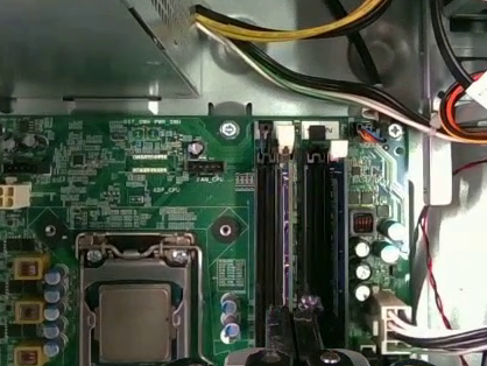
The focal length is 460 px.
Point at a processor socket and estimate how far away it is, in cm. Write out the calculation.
Position in the image: (133, 317)
Edges: (135, 283), (135, 365)
Size in the image = 365 - 283 = 82 px
Actual size ≈ 3.4 cm
Depth = focal length × actual size / size in the image = 460 × 3.4 / 82 = 19.1 cm
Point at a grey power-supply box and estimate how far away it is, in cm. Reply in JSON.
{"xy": [8, 12], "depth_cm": 8.6}
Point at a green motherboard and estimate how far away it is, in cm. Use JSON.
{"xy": [160, 162], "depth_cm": 20.0}
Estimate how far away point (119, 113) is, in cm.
20.3
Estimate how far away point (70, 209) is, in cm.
19.8
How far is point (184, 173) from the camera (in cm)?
20.0
